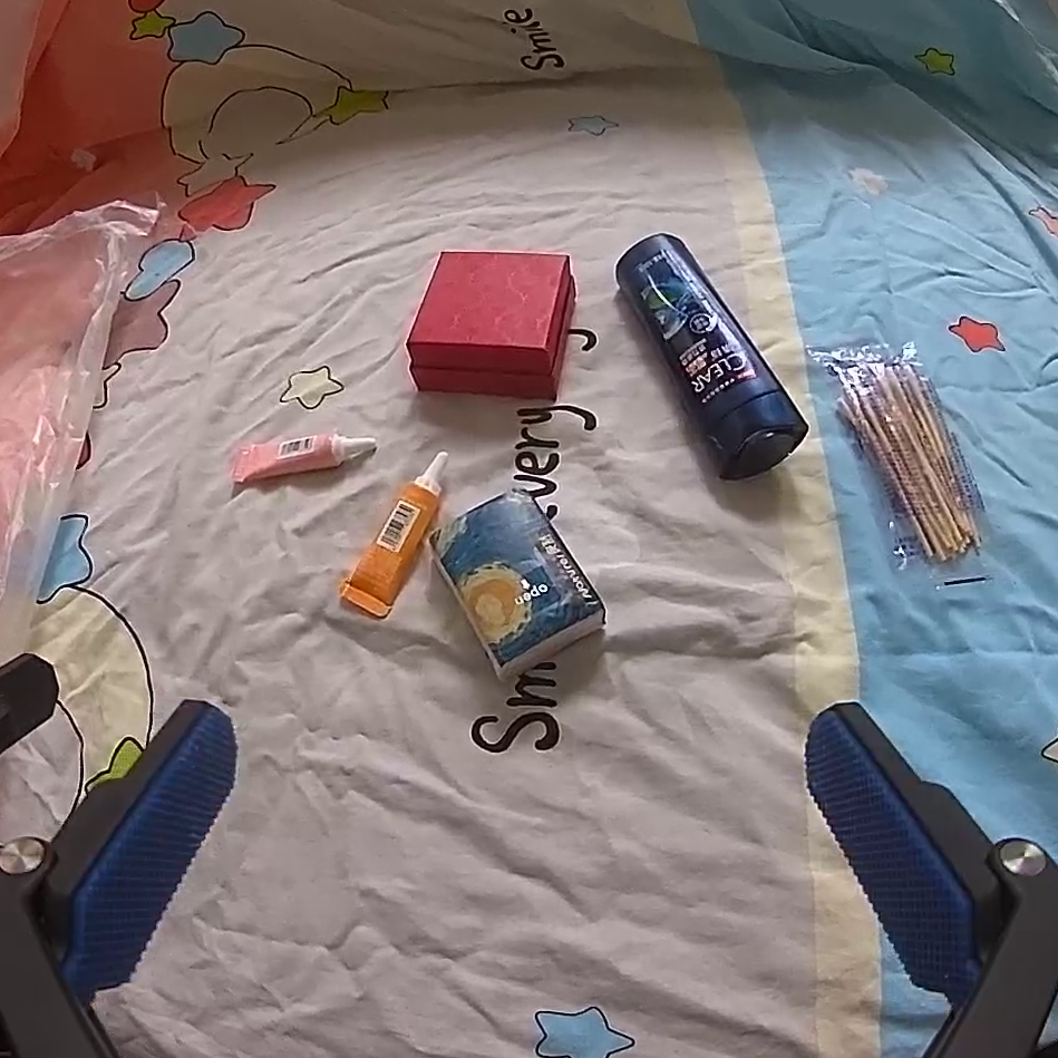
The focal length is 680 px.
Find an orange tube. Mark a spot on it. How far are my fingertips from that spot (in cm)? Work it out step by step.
Where the fingertips would meet: pixel (523, 703), depth ~ 12.9 cm
Orange tube: pixel (395, 540), depth ~ 28.6 cm
Ahead = object depth - fingertip depth = 28.6 - 12.9 = 15.7 cm
Right of the fingertips ~ -5.3 cm
Down from the fingertips ~ -2.6 cm
Total distance = sqrt(ahead**2 + right**2 + down**2) = sqrt(15.7**2 + (-5.3)**2 + (-2.6)**2) = 16.8 cm
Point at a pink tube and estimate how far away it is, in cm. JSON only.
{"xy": [300, 458], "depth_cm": 31.3}
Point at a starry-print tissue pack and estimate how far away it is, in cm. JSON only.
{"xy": [517, 584], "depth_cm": 25.6}
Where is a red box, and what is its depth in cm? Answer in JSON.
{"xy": [495, 322], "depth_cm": 30.6}
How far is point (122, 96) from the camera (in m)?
0.457
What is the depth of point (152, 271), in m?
0.429
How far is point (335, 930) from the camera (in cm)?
22.3
